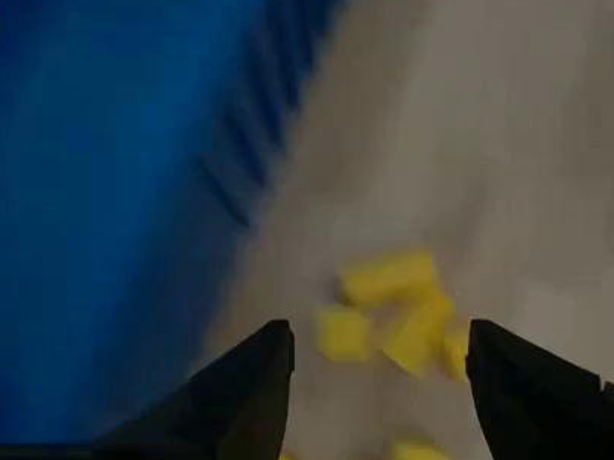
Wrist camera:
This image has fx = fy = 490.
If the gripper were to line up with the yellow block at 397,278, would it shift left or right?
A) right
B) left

A)

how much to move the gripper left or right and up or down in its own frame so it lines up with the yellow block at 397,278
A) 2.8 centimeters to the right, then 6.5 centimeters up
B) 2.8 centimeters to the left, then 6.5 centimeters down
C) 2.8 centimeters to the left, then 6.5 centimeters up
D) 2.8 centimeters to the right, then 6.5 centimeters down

D)

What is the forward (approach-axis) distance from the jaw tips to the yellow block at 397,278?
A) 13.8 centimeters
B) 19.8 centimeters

B)

